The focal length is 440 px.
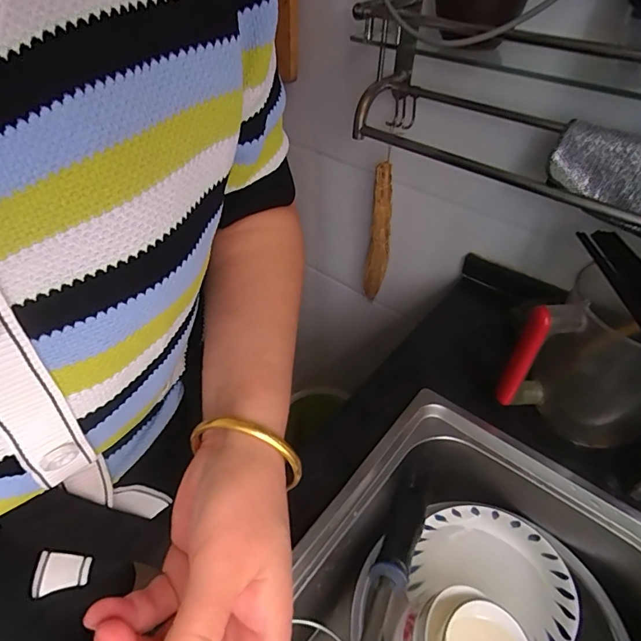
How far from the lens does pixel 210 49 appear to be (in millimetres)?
195

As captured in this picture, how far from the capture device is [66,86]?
0.161 m

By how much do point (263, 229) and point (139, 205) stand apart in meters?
0.151

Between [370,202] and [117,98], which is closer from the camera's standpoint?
[117,98]

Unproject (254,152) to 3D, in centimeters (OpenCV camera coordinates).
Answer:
(-4.1, -10.5, 27.4)

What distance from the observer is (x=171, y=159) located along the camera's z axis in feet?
0.637

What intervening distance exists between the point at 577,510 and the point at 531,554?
7.7cm

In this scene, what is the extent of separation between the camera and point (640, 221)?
476mm

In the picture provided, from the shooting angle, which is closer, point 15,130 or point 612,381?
point 15,130

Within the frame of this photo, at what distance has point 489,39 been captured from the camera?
459 mm

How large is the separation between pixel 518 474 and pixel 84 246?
1.773ft

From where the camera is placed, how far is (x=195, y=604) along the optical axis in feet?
0.593

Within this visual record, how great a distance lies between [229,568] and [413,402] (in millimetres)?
421

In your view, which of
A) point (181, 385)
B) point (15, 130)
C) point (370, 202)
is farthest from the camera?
point (370, 202)

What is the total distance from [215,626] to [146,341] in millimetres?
130

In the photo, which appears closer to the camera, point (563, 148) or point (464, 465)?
point (563, 148)

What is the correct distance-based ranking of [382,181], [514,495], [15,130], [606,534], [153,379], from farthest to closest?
1. [382,181]
2. [514,495]
3. [606,534]
4. [153,379]
5. [15,130]

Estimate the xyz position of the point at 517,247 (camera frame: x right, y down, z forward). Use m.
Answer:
(0.310, -0.115, 0.693)

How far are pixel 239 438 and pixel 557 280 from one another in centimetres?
62.9

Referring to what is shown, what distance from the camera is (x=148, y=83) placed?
18.1 centimetres

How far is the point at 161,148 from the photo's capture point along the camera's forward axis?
19.0cm

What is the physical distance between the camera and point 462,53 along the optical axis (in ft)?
1.691

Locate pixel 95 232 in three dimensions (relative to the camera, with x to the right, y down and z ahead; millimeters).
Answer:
(-90, -35, 177)
